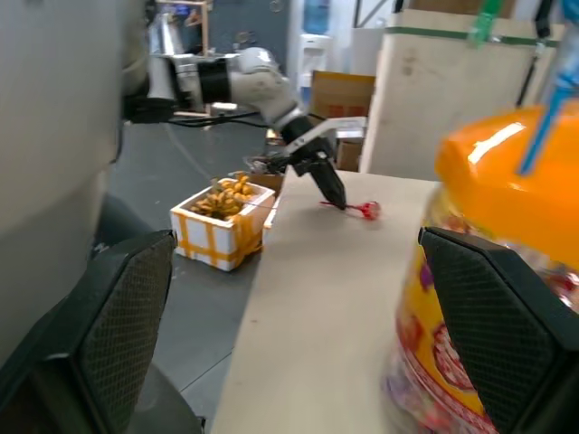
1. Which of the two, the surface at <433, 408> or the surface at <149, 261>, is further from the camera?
The surface at <433, 408>.
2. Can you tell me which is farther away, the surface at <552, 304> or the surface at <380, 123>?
The surface at <380, 123>.
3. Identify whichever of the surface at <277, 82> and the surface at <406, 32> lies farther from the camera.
The surface at <406, 32>.
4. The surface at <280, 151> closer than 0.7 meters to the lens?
Yep.
